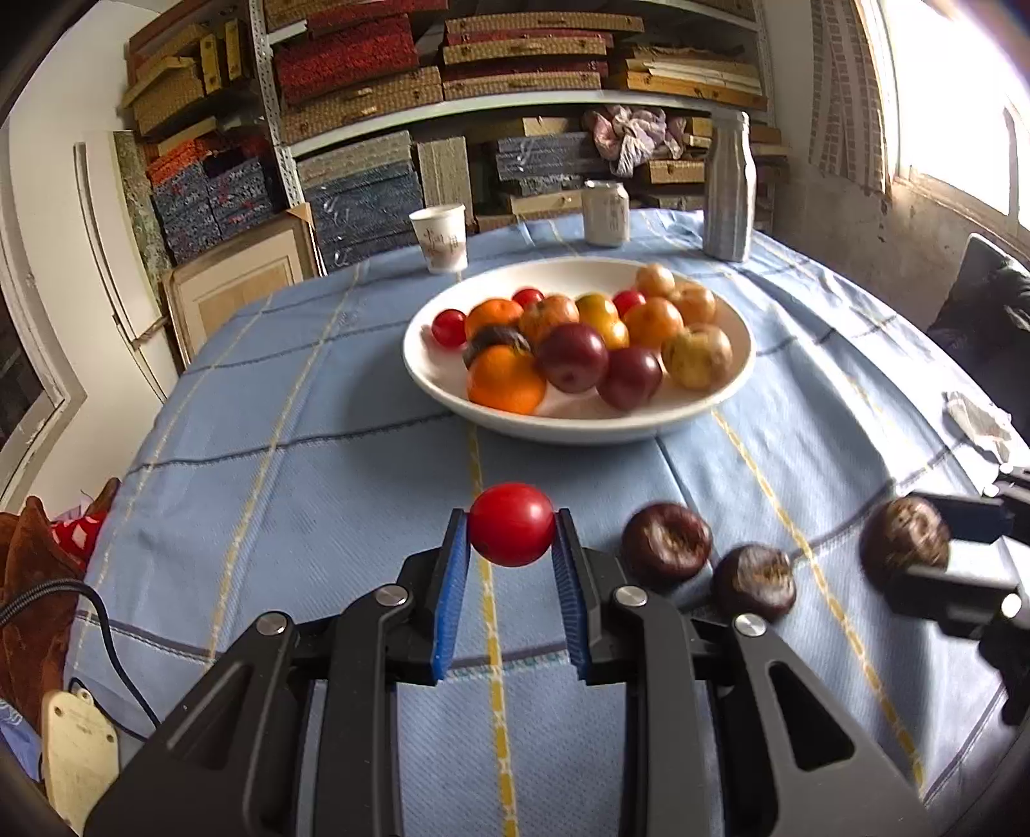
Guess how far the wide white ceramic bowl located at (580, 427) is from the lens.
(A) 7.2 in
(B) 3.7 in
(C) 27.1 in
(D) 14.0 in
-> A
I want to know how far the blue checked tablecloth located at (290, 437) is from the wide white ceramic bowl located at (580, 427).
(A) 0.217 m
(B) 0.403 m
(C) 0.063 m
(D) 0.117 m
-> A
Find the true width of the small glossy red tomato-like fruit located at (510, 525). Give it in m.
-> 0.026 m
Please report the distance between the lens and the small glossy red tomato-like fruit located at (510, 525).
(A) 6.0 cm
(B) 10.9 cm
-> B
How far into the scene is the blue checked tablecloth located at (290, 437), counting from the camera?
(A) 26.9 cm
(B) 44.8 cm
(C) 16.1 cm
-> A
